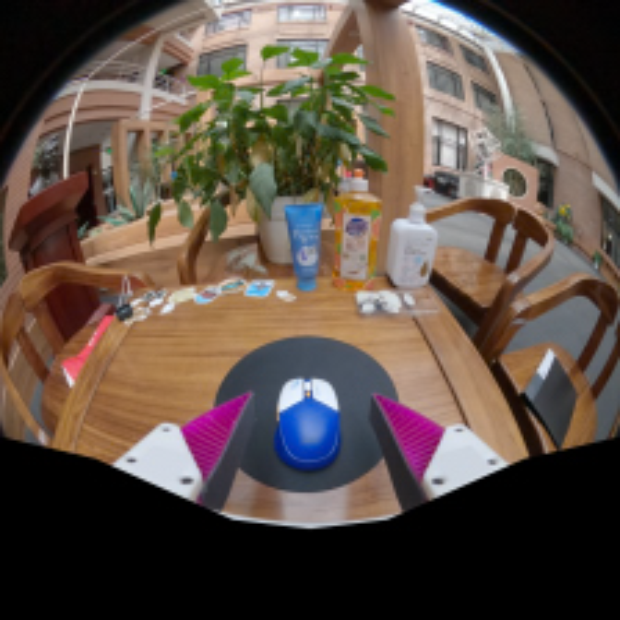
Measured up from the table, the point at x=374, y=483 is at 0 inches.
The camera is 9 inches above the table.
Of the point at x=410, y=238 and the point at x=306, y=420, the point at x=410, y=238 is higher.
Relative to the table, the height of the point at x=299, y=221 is 5 inches.
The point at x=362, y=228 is 5 inches above the table.
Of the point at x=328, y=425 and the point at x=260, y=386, the point at x=328, y=425 is higher.
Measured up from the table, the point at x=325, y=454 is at 1 inch.
